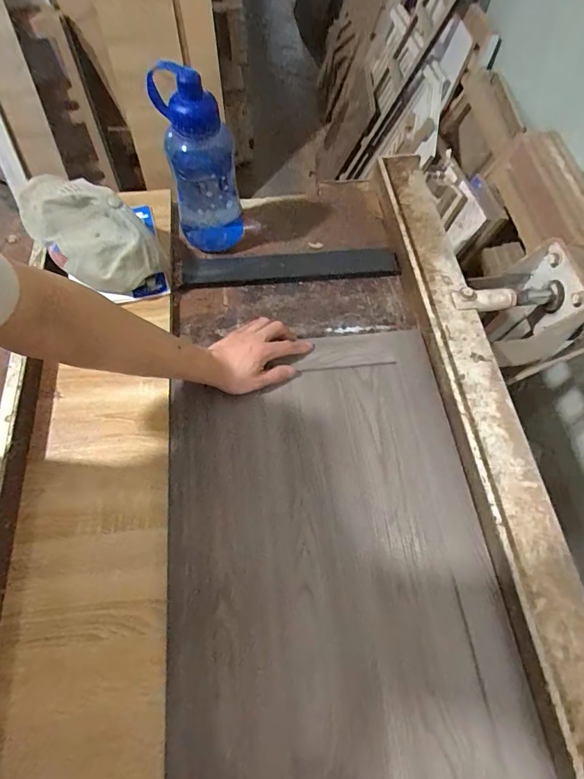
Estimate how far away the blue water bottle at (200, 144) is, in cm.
66.9
